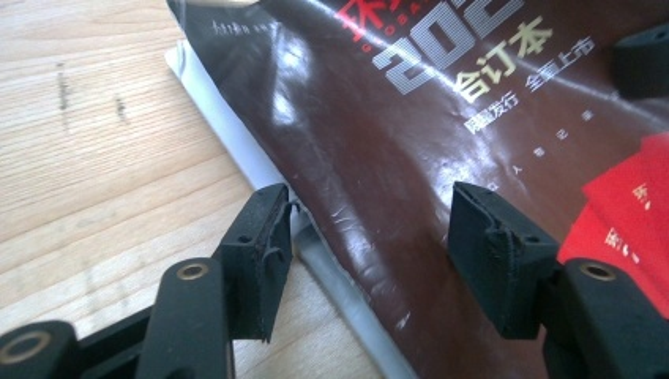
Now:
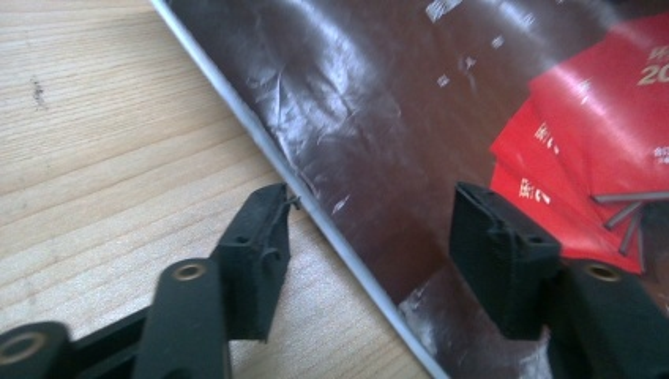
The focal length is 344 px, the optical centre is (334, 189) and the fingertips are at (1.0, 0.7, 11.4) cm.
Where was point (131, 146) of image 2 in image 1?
[202, 157]
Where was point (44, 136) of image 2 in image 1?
[128, 149]
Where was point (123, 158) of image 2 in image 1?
[197, 169]
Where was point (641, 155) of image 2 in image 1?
out of view
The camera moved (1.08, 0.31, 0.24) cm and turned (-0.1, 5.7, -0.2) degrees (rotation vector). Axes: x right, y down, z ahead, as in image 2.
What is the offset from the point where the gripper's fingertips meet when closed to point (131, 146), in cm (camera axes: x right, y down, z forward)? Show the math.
In image 1: (202, 157)
Lens distortion: small
Corrected for the turn = (202, 157) rotated by (0.1, -5.7, 0.2) degrees = (161, 154)
Shift in x = 161 − 131 = 30 px
Pixels from centre = 161 − 334 = -173 px
Depth = (focal length × move right − pixels from centre × move ahead) ÷ shift = (344 × 1.08 − (-173) × 0.24) ÷ 30 = (371.52 − (-41.52)) ÷ 30 = 413.04 ÷ 30 = 13.8 cm
Right of the camera = (x − centre x) × depth ÷ focal length = (131 − 334) × 13.8 ÷ 344 = -8.1 cm
Down from the camera = (y − centre y) × depth ÷ focal length = (146 − 189) × 13.8 ÷ 344 = -1.7 cm
From the fingertips = (right, down, depth) − fingertips = (-8.1, -1.7, 13.8) − (1.0, 0.7, 11.4) = (-9.1, -2.4, 2.4) cm
Is that point where the fingertips would close? no
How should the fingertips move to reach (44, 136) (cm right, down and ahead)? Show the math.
In image 1: (128, 149)
Lens distortion: small
Corrected for the turn = (128, 149) rotated by (0.1, -5.7, 0.2) degrees = (78, 145)
Shift in x = 78 − 44 = 34 px
Pixels from centre = 78 − 334 = -256 px
Depth = (focal length × move right − pixels from centre × move ahead) ÷ shift = (344 × 1.08 − (-256) × 0.24) ÷ 34 = (371.52 − (-61.44)) ÷ 34 = 432.96 ÷ 34 = 12.7 cm
Right of the camera = (x − centre x) × depth ÷ focal length = (44 − 334) × 12.7 ÷ 344 = -10.7 cm
Down from the camera = (y − centre y) × depth ÷ focal length = (136 − 189) × 12.7 ÷ 344 = -2.0 cm
From the fingertips = (right, down, depth) − fingertips = (-10.7, -2.0, 12.7) − (1.0, 0.7, 11.4) = (-11.7, -2.7, 1.3) cm
Is that point where the fingertips would close? no
